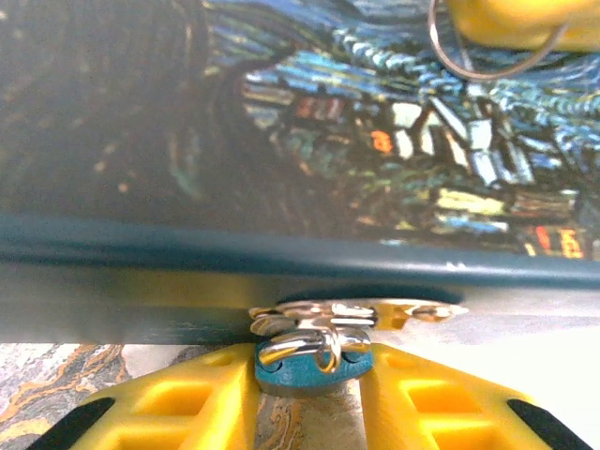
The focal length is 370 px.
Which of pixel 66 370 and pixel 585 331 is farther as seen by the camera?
pixel 585 331

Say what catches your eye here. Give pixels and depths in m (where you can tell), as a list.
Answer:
- metal hasp (356,315)
- wire ring (473,52)
- tiny blue padlock (314,367): 0.078 m

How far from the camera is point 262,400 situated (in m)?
0.094

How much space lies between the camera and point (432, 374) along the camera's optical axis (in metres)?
0.072

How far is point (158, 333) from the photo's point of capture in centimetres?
8.3

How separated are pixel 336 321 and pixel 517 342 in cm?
8.2

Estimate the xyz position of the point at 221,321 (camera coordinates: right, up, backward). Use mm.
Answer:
(-17, -20, -76)

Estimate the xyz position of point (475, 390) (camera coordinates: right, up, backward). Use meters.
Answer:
(0.031, -0.030, -0.065)

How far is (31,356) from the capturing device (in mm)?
85

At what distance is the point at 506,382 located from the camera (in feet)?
0.374

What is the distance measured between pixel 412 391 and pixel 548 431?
22 mm

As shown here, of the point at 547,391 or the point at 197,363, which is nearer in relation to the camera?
the point at 197,363

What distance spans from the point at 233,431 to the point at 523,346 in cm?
10.2

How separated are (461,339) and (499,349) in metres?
0.014

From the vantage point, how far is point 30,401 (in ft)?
0.268

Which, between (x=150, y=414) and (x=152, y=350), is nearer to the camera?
(x=150, y=414)

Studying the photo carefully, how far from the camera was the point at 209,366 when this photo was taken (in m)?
0.076

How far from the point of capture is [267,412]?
0.093 m
